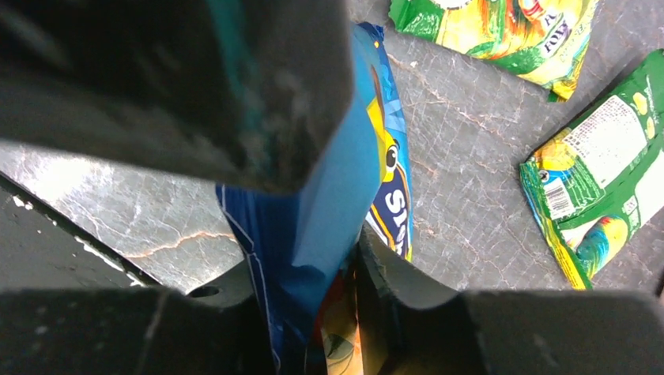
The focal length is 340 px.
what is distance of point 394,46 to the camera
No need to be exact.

22 cm

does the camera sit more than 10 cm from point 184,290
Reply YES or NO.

YES

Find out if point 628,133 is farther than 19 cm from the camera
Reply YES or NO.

YES

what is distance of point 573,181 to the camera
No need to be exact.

26 cm

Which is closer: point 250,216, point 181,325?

point 181,325

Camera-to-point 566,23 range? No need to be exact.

23 cm

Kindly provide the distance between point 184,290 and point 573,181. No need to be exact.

28 cm

